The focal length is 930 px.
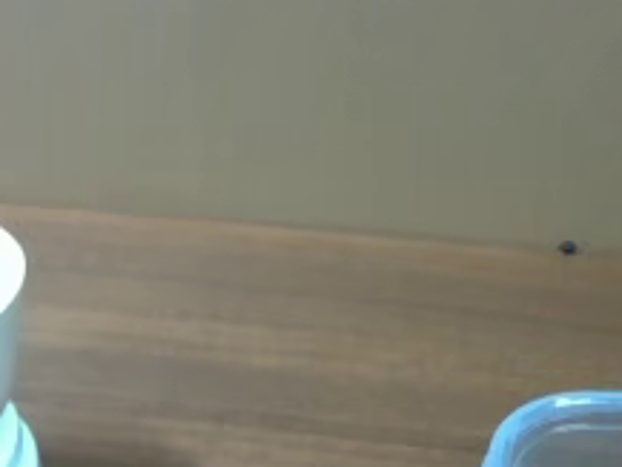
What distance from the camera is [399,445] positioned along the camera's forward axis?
1.389ft

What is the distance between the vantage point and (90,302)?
56.0cm

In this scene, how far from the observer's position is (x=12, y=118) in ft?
2.215

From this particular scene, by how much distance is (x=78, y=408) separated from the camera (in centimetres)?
46.2

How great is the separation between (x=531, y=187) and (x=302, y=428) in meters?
0.255

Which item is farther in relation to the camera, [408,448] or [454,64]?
[454,64]

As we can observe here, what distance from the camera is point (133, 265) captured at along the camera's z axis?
603mm

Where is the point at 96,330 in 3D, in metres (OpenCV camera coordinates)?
(-0.111, 0.053, 0.528)

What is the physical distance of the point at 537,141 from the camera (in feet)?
1.942

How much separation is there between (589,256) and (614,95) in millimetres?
108

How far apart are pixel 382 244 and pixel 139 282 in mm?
156

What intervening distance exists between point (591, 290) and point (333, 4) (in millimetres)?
239

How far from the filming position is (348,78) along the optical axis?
0.606 m

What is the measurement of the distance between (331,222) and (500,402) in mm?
231

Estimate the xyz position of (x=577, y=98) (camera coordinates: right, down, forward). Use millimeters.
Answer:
(170, -86, 575)

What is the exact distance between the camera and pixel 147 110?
2.130 ft

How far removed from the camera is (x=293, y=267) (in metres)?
0.595

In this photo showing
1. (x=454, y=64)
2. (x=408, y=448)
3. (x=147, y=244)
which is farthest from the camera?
(x=147, y=244)

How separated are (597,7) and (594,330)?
0.651ft

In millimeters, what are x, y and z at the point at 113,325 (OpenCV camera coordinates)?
(-104, 51, 535)

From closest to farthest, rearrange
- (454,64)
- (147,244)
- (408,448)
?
1. (408,448)
2. (454,64)
3. (147,244)

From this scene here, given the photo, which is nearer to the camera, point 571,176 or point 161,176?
point 571,176
